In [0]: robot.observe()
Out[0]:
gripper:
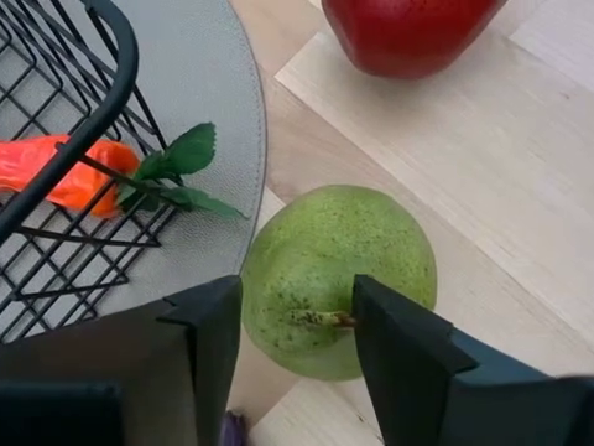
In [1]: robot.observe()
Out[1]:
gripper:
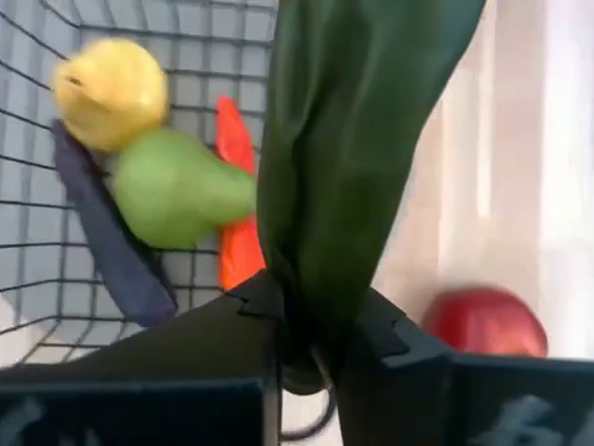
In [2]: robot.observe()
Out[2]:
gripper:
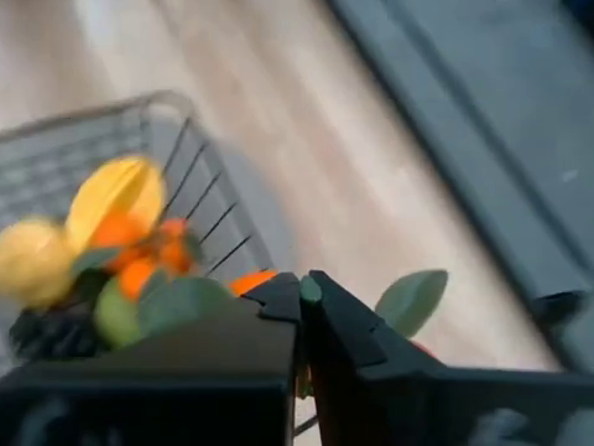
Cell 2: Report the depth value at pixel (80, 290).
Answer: 0.336 metres
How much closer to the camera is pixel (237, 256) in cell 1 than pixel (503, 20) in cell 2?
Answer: 2.052 metres
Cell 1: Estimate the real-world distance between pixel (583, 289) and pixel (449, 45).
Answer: 0.391 metres
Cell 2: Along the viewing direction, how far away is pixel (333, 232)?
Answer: 0.481 metres
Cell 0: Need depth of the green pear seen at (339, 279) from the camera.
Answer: 0.120 metres
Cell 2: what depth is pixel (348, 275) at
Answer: 0.468 metres
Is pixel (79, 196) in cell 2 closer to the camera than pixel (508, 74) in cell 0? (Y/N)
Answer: N
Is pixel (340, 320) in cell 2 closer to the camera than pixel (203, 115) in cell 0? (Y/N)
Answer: Y
